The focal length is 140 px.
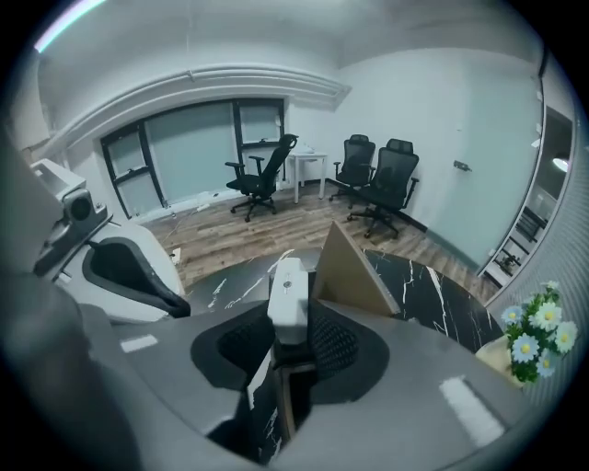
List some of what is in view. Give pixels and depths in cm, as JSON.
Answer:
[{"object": "white remote control", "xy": [287, 299], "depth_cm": 9.4}]

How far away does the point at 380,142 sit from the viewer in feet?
5.584

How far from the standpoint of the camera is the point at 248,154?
2425 mm

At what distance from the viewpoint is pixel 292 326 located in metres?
0.083

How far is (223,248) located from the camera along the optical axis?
1.394m

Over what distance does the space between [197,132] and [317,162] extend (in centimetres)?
238.0

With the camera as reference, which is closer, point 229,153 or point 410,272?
point 410,272

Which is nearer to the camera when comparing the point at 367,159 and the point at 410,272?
the point at 410,272

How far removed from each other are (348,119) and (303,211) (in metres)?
1.973

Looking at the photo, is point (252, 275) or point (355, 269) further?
point (252, 275)

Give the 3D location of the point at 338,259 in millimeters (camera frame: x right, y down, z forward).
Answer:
(34, 21, 103)

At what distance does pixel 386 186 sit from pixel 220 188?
2.830m

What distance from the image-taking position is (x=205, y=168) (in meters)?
2.183

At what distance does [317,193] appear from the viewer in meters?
2.625

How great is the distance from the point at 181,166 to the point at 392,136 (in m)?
3.441

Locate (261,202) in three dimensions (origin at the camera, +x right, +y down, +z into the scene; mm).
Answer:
(-490, -455, 2059)

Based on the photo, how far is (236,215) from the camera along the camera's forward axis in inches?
77.94

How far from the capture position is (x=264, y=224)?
176.1 centimetres
